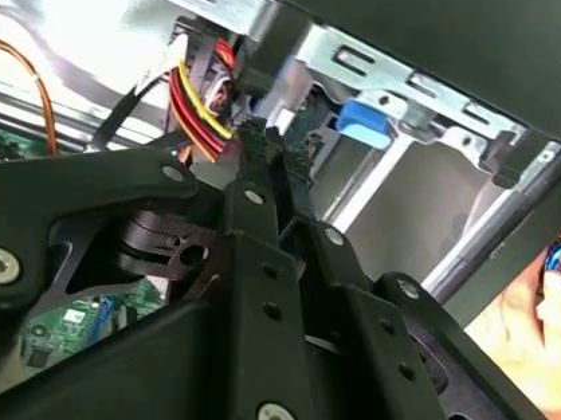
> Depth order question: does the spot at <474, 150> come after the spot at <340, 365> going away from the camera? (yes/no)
yes
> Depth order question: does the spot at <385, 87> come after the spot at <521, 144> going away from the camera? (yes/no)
no
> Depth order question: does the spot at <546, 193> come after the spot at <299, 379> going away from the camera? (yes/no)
yes
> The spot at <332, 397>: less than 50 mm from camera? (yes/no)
no
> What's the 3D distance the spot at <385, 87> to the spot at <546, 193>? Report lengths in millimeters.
73 mm
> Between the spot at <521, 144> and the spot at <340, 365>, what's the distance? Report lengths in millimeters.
118 mm
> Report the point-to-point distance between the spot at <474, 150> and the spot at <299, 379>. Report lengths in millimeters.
136 mm
